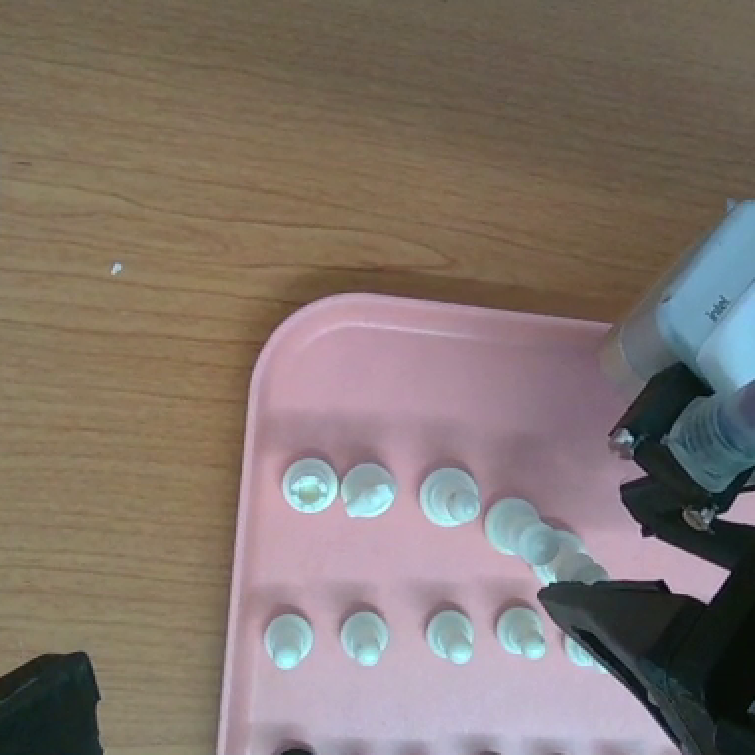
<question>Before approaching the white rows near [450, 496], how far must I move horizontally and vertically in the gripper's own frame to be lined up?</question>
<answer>Move the gripper 0.2 cm left and 5.7 cm down.</answer>
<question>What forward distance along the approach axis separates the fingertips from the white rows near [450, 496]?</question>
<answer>14.9 cm ahead.</answer>
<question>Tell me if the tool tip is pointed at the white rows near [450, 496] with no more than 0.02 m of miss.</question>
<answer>no</answer>
